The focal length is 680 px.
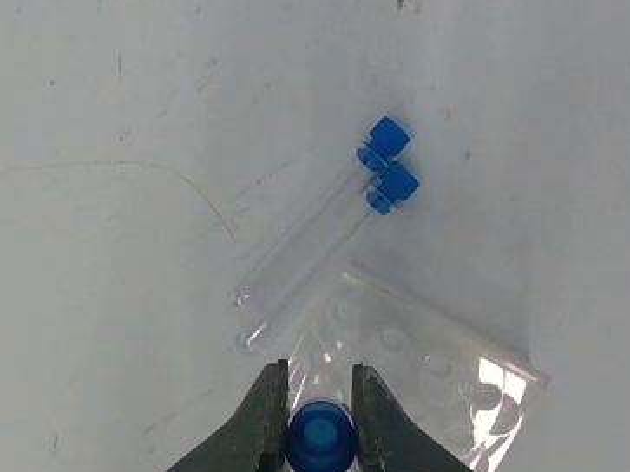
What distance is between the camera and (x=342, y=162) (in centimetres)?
24.7

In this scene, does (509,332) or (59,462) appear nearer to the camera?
(509,332)

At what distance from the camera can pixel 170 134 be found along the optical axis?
25.7cm

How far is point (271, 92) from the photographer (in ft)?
0.83

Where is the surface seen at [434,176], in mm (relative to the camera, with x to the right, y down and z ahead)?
(42, -21, 242)

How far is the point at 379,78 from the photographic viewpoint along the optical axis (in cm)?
24.7

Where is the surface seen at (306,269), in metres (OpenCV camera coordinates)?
(-0.003, 0.013, 0.247)

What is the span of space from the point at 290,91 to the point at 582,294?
12.6cm

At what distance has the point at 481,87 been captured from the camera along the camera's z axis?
0.24m

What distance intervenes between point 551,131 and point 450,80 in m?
0.04

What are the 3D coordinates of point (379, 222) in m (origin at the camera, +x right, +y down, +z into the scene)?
(0.023, -0.004, 0.244)

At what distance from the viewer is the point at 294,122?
0.25m

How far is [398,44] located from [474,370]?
0.389 feet

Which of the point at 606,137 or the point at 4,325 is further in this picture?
the point at 4,325

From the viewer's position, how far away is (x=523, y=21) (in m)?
0.24

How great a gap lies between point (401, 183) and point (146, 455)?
0.14 meters

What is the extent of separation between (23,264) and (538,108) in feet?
0.65

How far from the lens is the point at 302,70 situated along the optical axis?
251 millimetres

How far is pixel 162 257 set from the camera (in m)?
0.26

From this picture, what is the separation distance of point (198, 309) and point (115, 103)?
0.08 metres
